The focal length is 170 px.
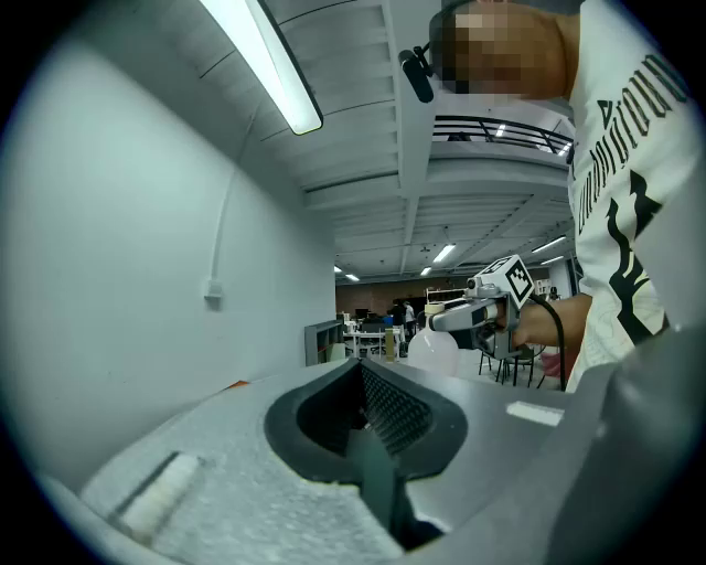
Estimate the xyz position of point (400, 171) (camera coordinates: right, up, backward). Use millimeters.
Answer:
(443, 1047, -1406)

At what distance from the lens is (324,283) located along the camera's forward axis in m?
2.381

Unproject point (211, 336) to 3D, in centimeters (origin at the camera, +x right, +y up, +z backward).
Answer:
(-79.8, -30.9, -73.6)

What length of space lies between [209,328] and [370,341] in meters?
4.350

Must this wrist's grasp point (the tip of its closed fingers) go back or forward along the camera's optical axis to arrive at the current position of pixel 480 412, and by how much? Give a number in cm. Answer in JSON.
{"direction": "back", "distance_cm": 6.8}

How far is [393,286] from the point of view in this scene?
17.244ft

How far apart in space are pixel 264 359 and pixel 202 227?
0.988 m

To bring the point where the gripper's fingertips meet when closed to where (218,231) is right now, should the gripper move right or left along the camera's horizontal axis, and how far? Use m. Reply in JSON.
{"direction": "left", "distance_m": 0.833}

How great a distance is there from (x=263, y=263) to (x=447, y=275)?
5356 millimetres

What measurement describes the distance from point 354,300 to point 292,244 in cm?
398.9

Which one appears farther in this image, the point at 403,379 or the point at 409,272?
the point at 409,272

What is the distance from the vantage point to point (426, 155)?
3.725 feet

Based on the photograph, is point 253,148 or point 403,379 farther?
point 253,148

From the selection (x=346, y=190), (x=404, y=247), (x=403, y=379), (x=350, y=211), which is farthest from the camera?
(x=404, y=247)

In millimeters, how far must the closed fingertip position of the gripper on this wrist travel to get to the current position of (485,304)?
208

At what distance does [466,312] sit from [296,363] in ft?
5.477

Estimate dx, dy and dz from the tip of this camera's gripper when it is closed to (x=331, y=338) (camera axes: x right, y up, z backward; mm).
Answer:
(-316, -714, -2025)

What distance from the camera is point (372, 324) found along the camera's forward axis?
14.394ft

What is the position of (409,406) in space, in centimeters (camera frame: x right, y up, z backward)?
(2.4, -5.5, -6.1)

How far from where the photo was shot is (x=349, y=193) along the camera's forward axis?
5.919 feet

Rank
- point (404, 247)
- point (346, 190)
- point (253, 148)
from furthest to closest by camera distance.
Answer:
point (404, 247)
point (346, 190)
point (253, 148)

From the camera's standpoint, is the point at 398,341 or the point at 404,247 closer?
the point at 404,247

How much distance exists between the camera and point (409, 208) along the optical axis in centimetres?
206.6

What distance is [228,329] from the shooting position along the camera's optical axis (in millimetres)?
859

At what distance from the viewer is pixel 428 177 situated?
145.9cm

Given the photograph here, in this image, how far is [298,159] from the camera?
1.405 meters

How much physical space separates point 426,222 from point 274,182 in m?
2.566
